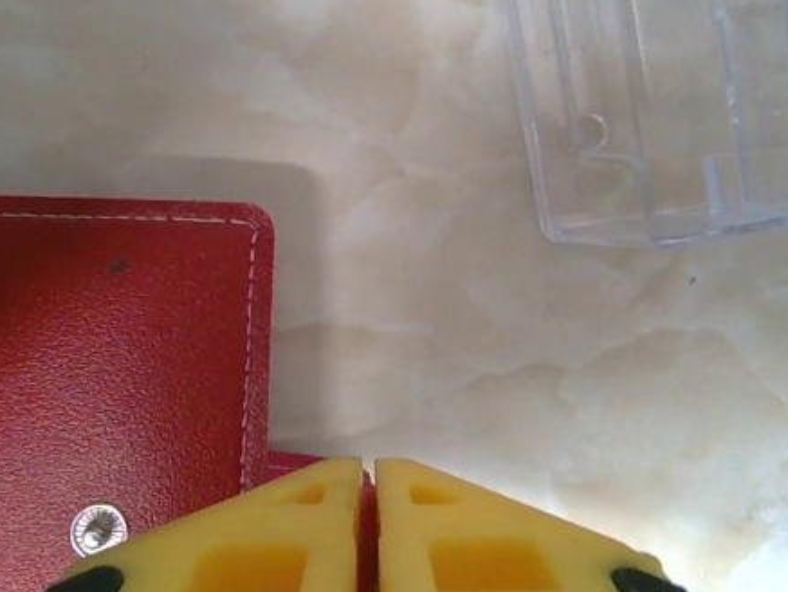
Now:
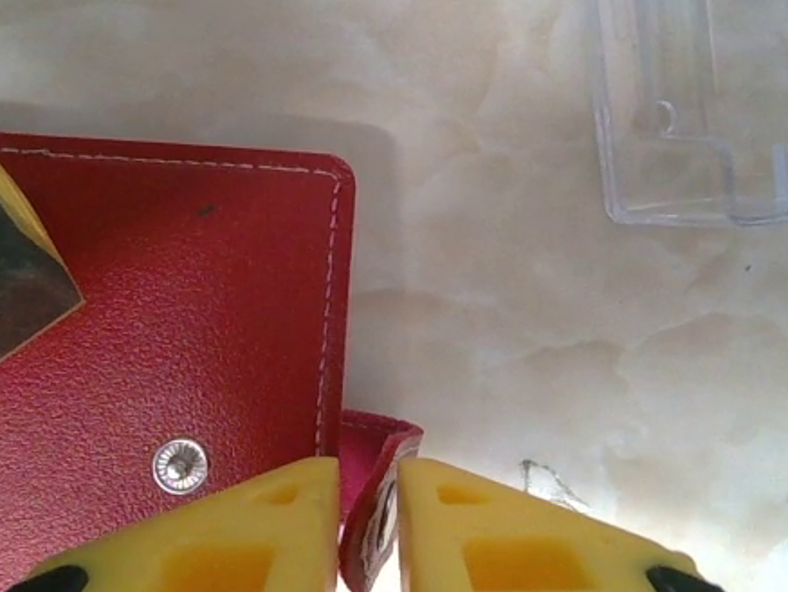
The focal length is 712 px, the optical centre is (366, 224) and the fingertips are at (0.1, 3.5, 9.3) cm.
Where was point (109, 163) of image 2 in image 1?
[15, 220]
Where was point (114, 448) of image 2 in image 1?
[30, 516]
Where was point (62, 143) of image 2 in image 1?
out of view
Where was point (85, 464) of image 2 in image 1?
[0, 534]
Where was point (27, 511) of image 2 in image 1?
out of view
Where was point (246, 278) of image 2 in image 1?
[162, 335]
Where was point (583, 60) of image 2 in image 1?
[508, 76]
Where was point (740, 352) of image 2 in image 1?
[688, 368]
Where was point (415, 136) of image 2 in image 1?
[337, 164]
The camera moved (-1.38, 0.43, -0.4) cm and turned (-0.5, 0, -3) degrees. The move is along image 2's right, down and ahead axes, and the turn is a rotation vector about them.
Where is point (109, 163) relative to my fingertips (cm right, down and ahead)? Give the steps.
In image 1: (15, 220)
Lens distortion: small
Without the rotation = (15, 220) rotated by (0.5, 0, 3) degrees = (16, 195)
Disparity in x = 16 - 109 = -93 px
Pixels from centre = 16 - 366 = -350 px
Depth = (focal length * move right - pixels from centre * move ahead) / disparity = (712 * (-1.38) - (-350) * (-0.4)) / (-93) = (-982.56 - 140) / (-93) = -1122.56 / (-93) = 12.1 cm
Right of the camera = (x - centre x) * depth / focal length = (109 - 366) * 12.1 / 712 = -4.4 cm
Down from the camera = (y - centre y) * depth / focal length = (163 - 224) * 12.1 / 712 = -1.0 cm
From the fingertips = (right, down, depth) - fingertips = (-4.4, -1.0, 12.1) - (0.1, 3.5, 9.3) = (-4.5, -4.5, 2.8) cm
Would the fingertips close on that exact spot? no
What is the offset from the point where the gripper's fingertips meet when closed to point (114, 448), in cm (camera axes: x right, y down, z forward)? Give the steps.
In image 1: (30, 516)
Lens distortion: small
Without the rotation = (30, 516) rotated by (0.5, 0, 3) degrees = (17, 491)
Disparity in x = 17 - 114 = -97 px
Pixels from centre = 17 - 366 = -349 px
Depth = (focal length * move right - pixels from centre * move ahead) / disparity = (712 * (-1.38) - (-349) * (-0.4)) / (-97) = (-982.56 - 139.6) / (-97) = -1122.16 / (-97) = 11.6 cm
Right of the camera = (x - centre x) * depth / focal length = (114 - 366) * 11.6 / 712 = -4.1 cm
Down from the camera = (y - centre y) * depth / focal length = (448 - 224) * 11.6 / 712 = 3.6 cm
From the fingertips = (right, down, depth) - fingertips = (-4.1, 3.6, 11.6) - (0.1, 3.5, 9.3) = (-4.2, 0.1, 2.3) cm
Would the fingertips close on that exact spot? no
